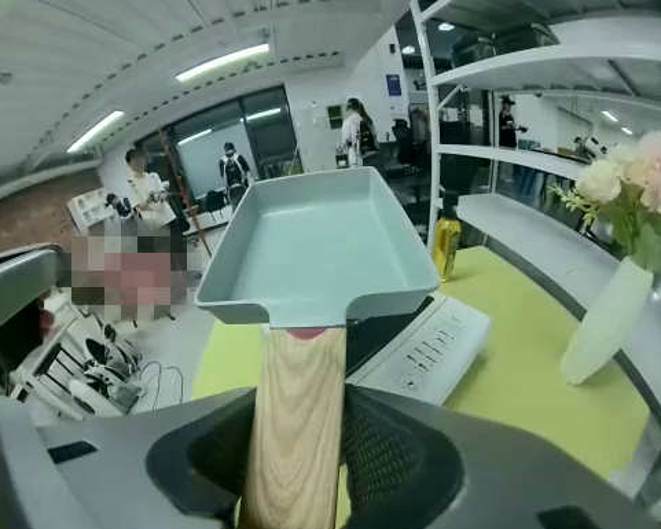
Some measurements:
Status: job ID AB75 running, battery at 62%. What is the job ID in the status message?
The job ID is AB75.
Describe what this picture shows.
A gripper holds a light green rectangular pan by its wooden handle above a yellow-green table, with a bottle, a vase of flowers, white shelves and several people in the room around it.
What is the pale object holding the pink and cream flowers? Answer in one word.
Vase
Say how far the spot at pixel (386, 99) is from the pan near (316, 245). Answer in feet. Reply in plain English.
Estimated: 16.1 feet.
